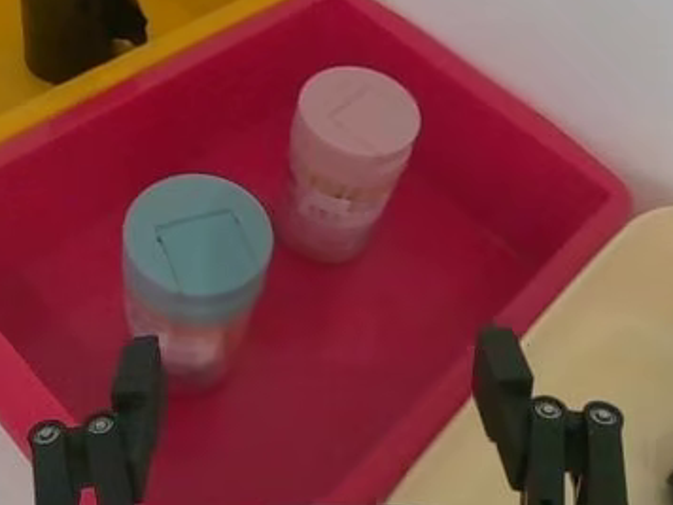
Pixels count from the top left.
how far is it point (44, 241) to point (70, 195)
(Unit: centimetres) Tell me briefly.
The real-world distance between point (44, 241) and point (70, 195) is approximately 2.4 centimetres.
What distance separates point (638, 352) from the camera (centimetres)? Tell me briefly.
Point (638, 352) is at a depth of 35.5 centimetres.
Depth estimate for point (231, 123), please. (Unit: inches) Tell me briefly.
From the lens, point (231, 123) is about 14.1 inches away.
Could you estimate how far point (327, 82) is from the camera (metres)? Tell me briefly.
The z-distance from the camera to point (327, 82) is 0.298 metres.
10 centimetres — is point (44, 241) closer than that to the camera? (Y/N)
N.
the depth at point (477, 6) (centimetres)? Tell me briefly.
The distance from the camera to point (477, 6) is 34.0 centimetres.
